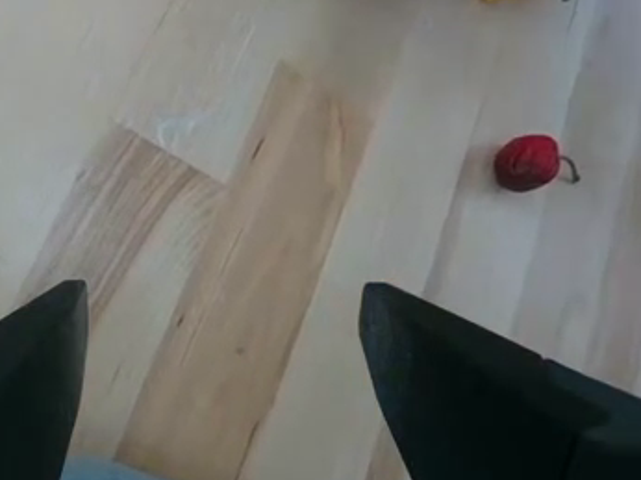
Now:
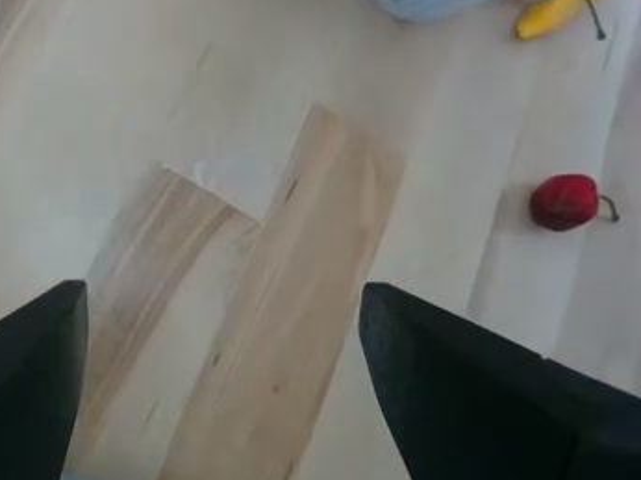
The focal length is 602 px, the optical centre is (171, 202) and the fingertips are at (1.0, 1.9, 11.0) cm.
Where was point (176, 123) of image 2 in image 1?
[136, 84]
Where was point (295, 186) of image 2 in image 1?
[260, 147]
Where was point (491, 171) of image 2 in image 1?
[456, 132]
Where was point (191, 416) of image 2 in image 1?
[155, 379]
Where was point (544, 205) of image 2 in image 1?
[507, 166]
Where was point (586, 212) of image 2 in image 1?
[547, 172]
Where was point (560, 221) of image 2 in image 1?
[522, 182]
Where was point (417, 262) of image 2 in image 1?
[382, 224]
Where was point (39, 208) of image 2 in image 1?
out of view
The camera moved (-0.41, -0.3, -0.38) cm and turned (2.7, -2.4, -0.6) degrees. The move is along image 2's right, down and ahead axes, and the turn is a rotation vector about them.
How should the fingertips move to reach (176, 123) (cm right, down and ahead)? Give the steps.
Match in image 1: (136, 84)
Lens distortion: small, but the parallax is too slight for a reliable depth
Depth ≈ 18.7 cm
Right of the camera = (x - centre x) * depth / focal length = (176 - 171) * 18.7 / 602 = 0.2 cm
Down from the camera = (y - centre y) * depth / focal length = (123 - 202) * 18.7 / 602 = -2.5 cm
Offset = (right, down, depth) - fingertips = (0.2, -2.5, 18.7) - (1.0, 1.9, 11.0) = (-0.8, -4.4, 7.7) cm
Is that point where the fingertips would close? no
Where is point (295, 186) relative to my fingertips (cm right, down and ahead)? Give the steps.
Match in image 1: (260, 147)
Lens distortion: small
Without the rotation = (260, 147) rotated by (-2.7, 2.4, 0.6) degrees = (286, 176)
Disparity in y = 176 - 186 = -10 px
Pixels from centre = 176 - 202 = -26 px
Depth = (focal length * move down - pixels from centre * move ahead) / disparity = (602 * (-0.3) - (-26) * (-0.38)) / (-10) = (-180.6 - 9.88) / (-10) = -190.48 / (-10) = 19.0 cm
Right of the camera = (x - centre x) * depth / focal length = (295 - 171) * 19.0 / 602 = 3.9 cm
Down from the camera = (y - centre y) * depth / focal length = (186 - 202) * 19.0 / 602 = -0.5 cm
Offset = (right, down, depth) - fingertips = (3.9, -0.5, 19.0) - (1.0, 1.9, 11.0) = (2.9, -2.4, 8.0) cm
Is that point where the fingertips would close? no
